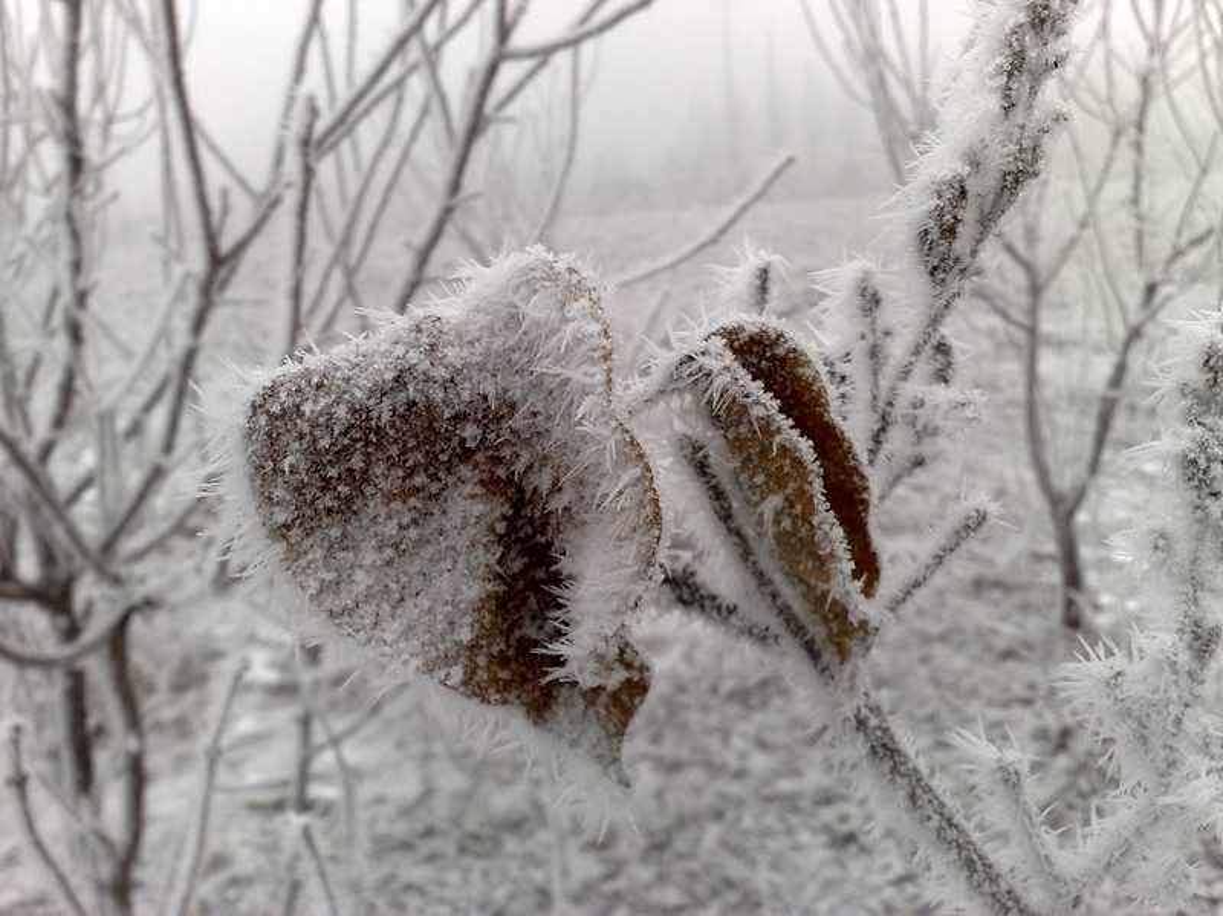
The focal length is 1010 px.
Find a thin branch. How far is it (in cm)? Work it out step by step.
Position in the image: (716, 228)
Endpoints: (619, 286), (794, 161)
Span in pixels = √((794 - 619)² + (286 - 161)²) = 215 px
Physical span ≈ 10.0 cm
Depth = focal length × physical span / span in pixels = 1010 × 10.0 / 215 = 47.0 cm
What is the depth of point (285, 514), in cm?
17.7
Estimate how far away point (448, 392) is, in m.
0.178
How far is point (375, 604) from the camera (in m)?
0.185
